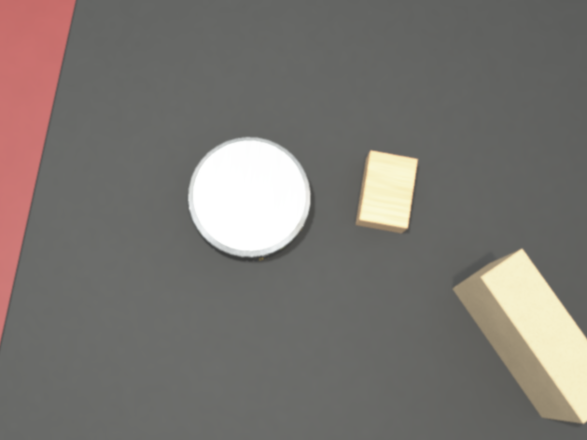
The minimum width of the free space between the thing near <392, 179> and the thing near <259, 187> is 3.7 centimeters.
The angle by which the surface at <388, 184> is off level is 0 deg.
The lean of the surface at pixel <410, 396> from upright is 90 deg.
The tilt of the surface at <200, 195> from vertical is 90 deg.
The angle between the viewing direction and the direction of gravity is 11 deg.
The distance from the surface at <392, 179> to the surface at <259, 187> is 9.6 centimeters.
